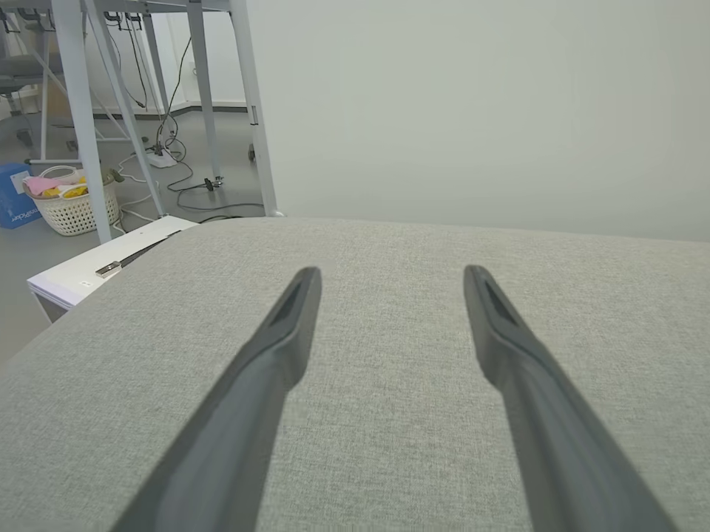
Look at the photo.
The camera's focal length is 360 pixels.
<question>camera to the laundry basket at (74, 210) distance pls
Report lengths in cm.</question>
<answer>125.2</answer>
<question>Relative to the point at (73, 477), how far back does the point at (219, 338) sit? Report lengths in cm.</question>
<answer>8.5</answer>
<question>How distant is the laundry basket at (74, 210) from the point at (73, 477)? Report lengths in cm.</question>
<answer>134.1</answer>
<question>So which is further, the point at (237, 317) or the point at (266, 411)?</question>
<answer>point at (237, 317)</answer>
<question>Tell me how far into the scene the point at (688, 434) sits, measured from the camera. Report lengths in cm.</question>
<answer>20.3</answer>
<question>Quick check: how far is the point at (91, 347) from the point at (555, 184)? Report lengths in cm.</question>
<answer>68.3</answer>
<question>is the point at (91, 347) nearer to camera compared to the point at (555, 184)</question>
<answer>yes</answer>
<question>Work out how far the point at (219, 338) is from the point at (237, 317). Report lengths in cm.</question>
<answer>2.6</answer>
